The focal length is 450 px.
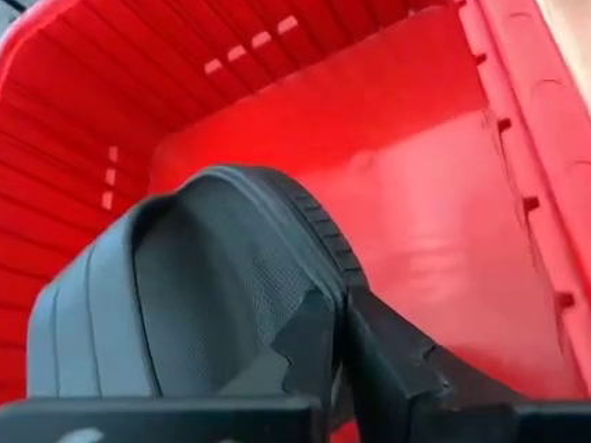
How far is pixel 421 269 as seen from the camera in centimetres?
35.6

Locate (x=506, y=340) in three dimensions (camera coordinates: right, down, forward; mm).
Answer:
(142, 80, 300)

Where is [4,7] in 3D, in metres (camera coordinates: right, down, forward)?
(-2.252, -1.654, 3.538)

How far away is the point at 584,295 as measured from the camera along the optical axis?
125mm

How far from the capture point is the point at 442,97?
0.40 m

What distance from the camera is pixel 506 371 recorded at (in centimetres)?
29.4

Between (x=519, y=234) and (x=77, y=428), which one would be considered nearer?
(x=77, y=428)

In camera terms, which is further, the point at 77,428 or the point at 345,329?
the point at 345,329

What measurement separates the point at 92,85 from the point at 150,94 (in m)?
0.06

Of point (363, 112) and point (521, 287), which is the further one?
point (363, 112)

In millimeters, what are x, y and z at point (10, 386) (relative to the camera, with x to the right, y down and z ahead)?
(-240, 139, 378)

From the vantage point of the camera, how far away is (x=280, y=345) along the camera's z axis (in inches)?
2.94

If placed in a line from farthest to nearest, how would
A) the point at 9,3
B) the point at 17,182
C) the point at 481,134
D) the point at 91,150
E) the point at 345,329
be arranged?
the point at 9,3, the point at 91,150, the point at 17,182, the point at 481,134, the point at 345,329

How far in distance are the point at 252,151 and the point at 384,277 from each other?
23.1 cm

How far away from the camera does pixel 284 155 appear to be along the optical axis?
49.0cm

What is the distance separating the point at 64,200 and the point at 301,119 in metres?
0.26

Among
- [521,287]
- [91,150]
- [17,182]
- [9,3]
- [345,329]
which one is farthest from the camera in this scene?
[9,3]

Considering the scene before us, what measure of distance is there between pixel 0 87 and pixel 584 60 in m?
0.53

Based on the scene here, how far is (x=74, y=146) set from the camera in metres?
0.51

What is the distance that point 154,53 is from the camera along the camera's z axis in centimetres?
48.9

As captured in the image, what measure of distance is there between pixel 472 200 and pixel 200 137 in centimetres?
36.3

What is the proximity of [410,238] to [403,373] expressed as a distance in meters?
0.32

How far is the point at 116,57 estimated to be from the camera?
0.49m
